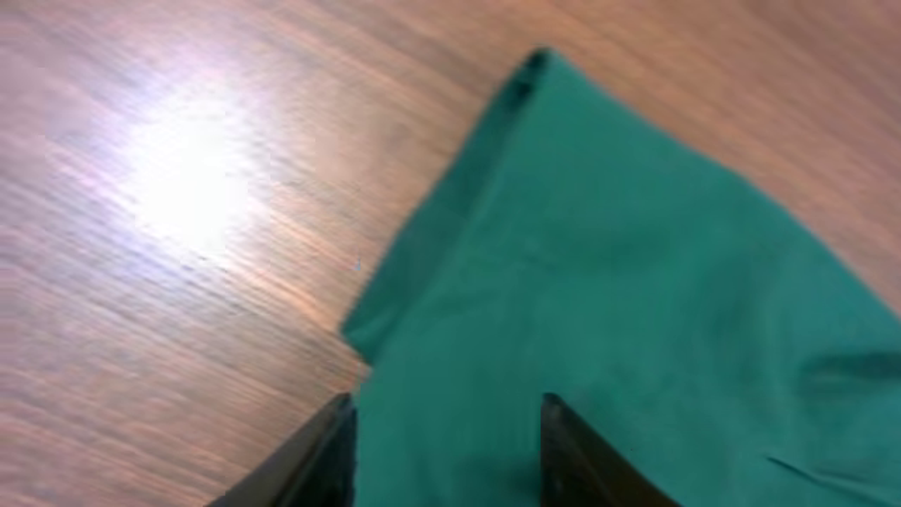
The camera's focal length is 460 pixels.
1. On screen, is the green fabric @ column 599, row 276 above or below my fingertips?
above
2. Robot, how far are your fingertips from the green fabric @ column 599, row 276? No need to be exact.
5 in
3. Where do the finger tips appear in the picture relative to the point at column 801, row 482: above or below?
above
